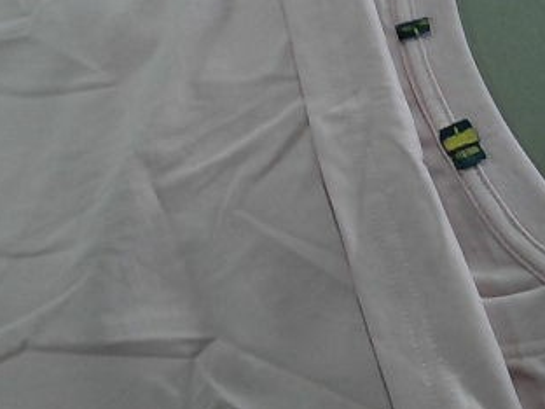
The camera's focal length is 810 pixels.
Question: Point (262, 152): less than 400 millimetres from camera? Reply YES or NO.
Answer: YES

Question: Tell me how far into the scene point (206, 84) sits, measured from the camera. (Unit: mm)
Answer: 318

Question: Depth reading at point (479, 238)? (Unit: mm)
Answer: 266

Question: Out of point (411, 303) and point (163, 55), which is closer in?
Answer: point (411, 303)

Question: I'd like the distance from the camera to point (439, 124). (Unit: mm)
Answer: 281

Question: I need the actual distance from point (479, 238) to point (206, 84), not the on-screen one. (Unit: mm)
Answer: 123

